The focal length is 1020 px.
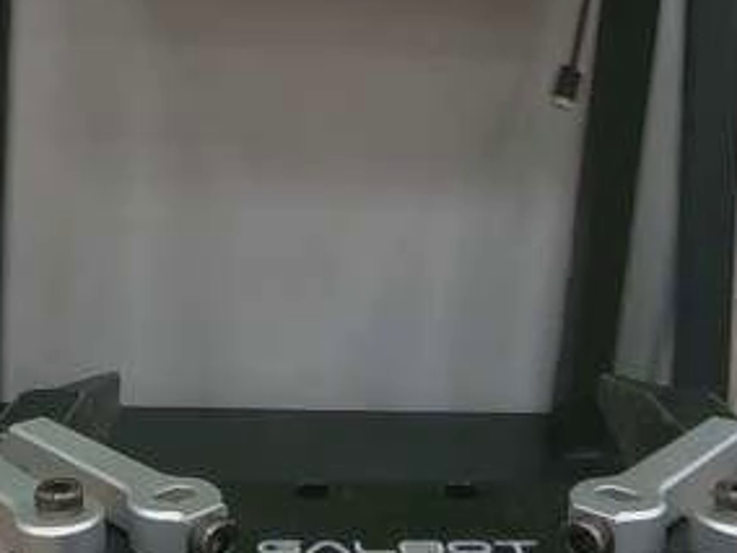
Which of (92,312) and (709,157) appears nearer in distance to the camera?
(709,157)

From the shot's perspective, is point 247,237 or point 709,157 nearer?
point 709,157

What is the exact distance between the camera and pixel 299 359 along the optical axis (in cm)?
100.1

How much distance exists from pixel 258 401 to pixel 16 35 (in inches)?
16.30

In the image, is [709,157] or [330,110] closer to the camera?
[709,157]

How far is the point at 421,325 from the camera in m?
1.009

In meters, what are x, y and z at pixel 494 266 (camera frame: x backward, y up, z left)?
(-1.004, 0.012, -0.121)

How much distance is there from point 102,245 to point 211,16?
236 mm

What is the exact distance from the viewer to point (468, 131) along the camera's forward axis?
3.152 ft

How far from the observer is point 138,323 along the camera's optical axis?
3.170 ft

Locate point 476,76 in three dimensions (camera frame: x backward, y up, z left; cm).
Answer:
(-94.6, 18.8, -10.0)

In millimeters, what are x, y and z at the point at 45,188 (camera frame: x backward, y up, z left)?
(-916, 81, 298)

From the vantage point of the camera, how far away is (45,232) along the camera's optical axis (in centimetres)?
92.8

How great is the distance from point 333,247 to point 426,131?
0.142 metres

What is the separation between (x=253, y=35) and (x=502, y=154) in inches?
10.33

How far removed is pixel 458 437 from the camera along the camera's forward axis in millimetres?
962

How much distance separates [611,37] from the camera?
840 millimetres

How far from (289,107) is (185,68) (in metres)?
0.102

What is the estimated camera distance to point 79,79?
2.926 feet

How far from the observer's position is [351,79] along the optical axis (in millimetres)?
929

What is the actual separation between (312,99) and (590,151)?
253 millimetres
